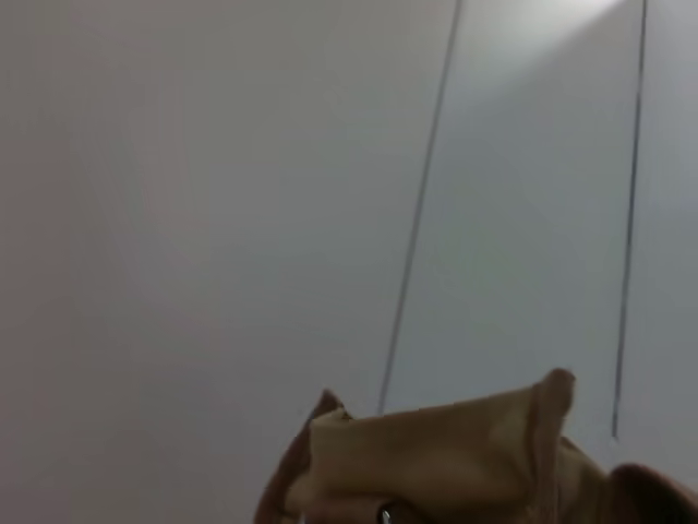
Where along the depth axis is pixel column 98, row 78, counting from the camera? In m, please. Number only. 0.434
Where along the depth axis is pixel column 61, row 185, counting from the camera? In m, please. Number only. 0.412
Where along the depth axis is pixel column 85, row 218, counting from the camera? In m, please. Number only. 0.420
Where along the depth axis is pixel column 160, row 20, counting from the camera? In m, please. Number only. 0.467
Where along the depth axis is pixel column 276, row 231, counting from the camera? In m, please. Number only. 0.514
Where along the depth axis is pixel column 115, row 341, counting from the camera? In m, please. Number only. 0.425
